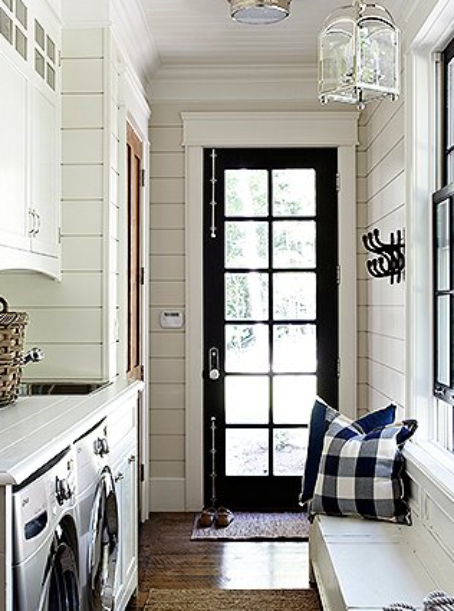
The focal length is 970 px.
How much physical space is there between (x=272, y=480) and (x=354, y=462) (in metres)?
2.07

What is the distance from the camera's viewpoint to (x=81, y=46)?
4117 millimetres

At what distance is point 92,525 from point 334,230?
3.29 meters

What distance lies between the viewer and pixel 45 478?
2.23m

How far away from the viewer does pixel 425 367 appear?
398 cm

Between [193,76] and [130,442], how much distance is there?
2677mm

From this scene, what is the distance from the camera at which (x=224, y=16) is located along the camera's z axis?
4.73 metres

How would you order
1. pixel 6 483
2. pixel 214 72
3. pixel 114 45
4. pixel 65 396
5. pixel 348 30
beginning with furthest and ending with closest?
pixel 214 72 > pixel 114 45 > pixel 65 396 > pixel 348 30 > pixel 6 483

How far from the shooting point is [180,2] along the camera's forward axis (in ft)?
14.8

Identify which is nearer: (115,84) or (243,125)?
(115,84)

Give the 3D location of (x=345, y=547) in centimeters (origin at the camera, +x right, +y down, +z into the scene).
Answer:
(42, 86, 345)

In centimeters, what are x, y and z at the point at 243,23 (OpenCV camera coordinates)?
(8, -137, 473)

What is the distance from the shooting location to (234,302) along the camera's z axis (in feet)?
19.1

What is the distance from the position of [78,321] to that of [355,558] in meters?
1.55

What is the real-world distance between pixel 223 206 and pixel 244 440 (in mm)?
1410

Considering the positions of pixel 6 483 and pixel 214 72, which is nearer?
pixel 6 483

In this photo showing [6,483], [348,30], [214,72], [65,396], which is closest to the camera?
[6,483]

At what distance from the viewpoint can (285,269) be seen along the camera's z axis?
579 cm

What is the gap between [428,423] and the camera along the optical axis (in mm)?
3965

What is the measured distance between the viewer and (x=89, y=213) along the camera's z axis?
4119mm

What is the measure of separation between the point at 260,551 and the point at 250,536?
10.5 inches

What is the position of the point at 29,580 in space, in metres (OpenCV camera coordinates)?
(-0.42, 0.58, 2.04)

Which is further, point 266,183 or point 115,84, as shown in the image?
point 266,183
